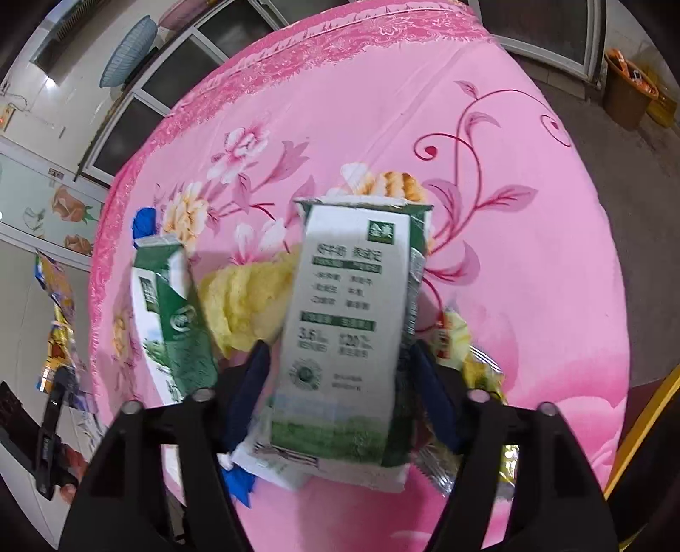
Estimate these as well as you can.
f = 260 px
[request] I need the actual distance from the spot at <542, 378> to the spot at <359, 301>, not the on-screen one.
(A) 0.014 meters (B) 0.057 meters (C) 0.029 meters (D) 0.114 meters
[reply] (D) 0.114 meters
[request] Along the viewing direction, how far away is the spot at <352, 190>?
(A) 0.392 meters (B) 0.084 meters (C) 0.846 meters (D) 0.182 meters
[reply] (D) 0.182 meters
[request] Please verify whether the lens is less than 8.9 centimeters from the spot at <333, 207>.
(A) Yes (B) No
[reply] (B) No
